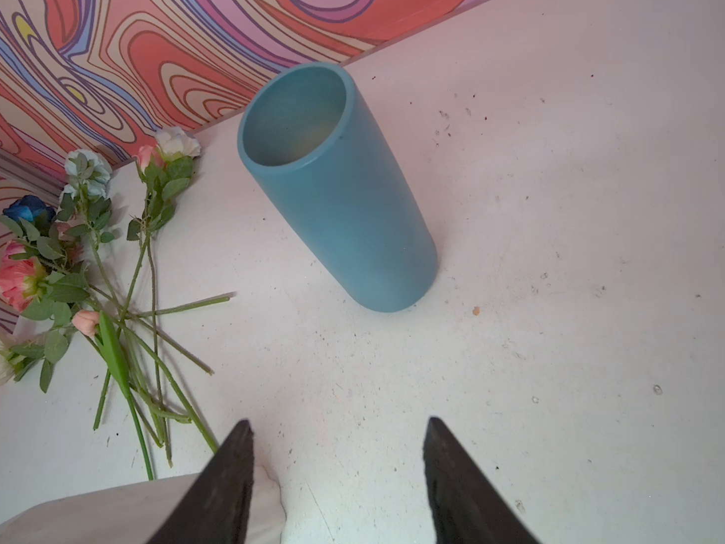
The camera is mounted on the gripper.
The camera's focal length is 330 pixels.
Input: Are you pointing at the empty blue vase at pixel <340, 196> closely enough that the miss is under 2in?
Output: Yes
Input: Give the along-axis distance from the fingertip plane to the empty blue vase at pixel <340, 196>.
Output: 11.5cm
